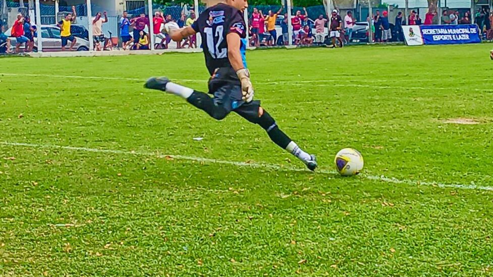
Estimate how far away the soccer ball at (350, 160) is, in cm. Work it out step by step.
Edges: (334, 161), (364, 161)
True size ≈ 25.9 cm
Size in pixels = 364 - 334 = 30 px
Focal length ≈ 880 px
Depth = focal length * true size / size in pixels = 880 * 25.9 / 30 = 759.7 cm
